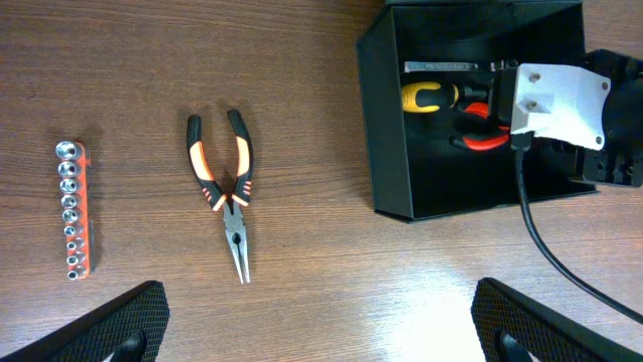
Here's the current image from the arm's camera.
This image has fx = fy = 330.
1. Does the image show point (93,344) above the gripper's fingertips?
no
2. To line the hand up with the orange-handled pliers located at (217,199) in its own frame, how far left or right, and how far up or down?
left by 96 mm and down by 74 mm
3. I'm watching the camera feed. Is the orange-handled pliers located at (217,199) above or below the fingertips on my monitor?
above
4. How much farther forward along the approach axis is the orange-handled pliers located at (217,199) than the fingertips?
about 190 mm
